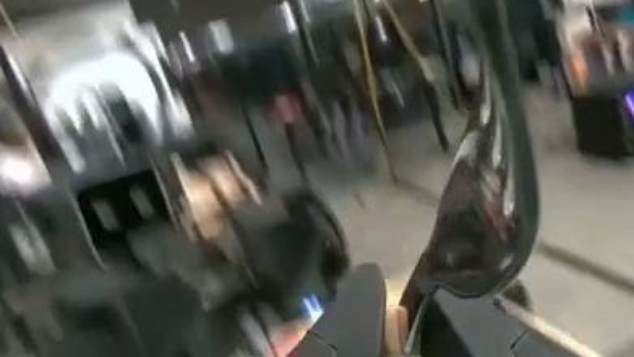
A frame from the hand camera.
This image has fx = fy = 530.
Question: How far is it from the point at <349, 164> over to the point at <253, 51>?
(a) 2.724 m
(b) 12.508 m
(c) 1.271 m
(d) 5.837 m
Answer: c

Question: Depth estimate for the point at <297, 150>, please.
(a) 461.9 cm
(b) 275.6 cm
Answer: a

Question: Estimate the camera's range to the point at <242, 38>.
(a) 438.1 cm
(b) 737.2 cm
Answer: a

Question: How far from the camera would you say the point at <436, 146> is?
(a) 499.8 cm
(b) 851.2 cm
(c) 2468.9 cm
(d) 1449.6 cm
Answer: a

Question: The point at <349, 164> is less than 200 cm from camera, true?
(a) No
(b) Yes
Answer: a

